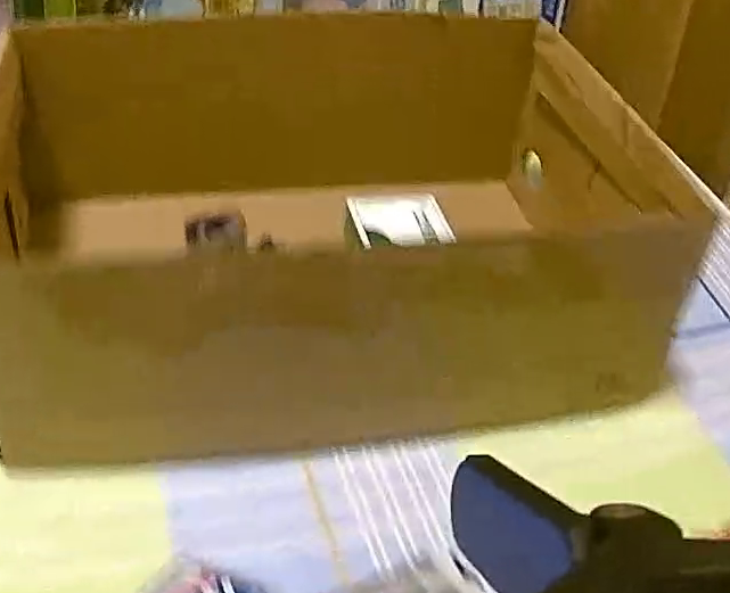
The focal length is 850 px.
distance camera to pixel (117, 545): 35 cm
depth of pixel (147, 103): 48 cm
nearest to cam (pixel (714, 566)|pixel (535, 227)): pixel (714, 566)
straight-line distance pixel (387, 344) to pixel (260, 569): 11 cm
pixel (482, 253) depth: 33 cm
pixel (535, 227) distance from pixel (117, 545): 33 cm
pixel (260, 569) camera depth: 35 cm
viewer distance to pixel (387, 344): 36 cm
